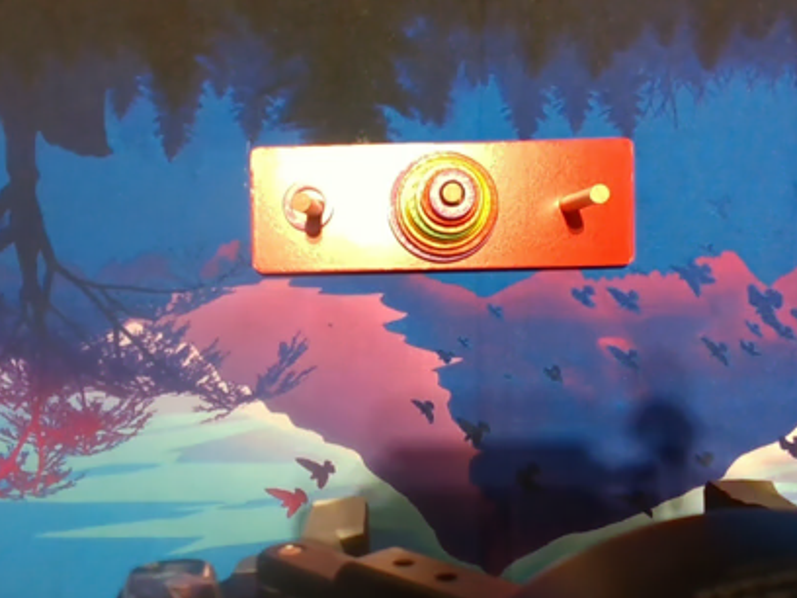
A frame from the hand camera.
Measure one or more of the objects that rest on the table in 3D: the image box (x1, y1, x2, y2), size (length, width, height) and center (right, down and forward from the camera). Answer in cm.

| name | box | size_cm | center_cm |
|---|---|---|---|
| red rectangular block | [250, 139, 635, 276] | [17.8, 6.0, 6.9] | [2.1, -4.2, 38.8] |

